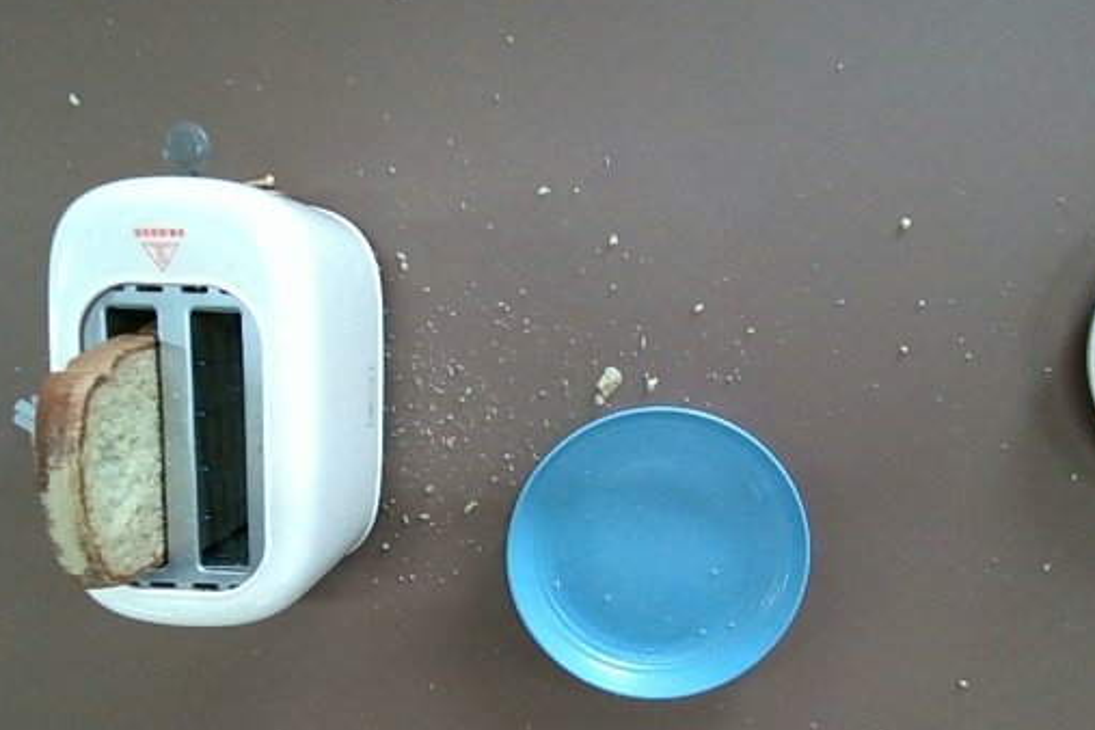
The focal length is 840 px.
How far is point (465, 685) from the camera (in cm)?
59.3
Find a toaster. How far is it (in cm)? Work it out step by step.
Location: (253, 281)
Edge pixels: (214, 180), (214, 625)
Size in pixels = 625 - 180 = 445 px
Actual size ≈ 21.6 cm
Distance = focal length × actual size / size in pixels = 840 × 21.6 / 445 = 40.8 cm
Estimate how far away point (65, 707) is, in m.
0.61
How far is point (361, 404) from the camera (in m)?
0.50
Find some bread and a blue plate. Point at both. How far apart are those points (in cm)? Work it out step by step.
Bread: at (98, 433), depth ≈ 35.3 cm
Blue plate: at (659, 541), depth ≈ 56.5 cm
Difference in the image plane ≈ 27.6 cm
Depth difference = 56.5 - 35.3 = 21.2 cm
Straight-line distance = √(difference in the image plane² + depth difference²) = √(27.6² + 21.2²) = 34.8 cm
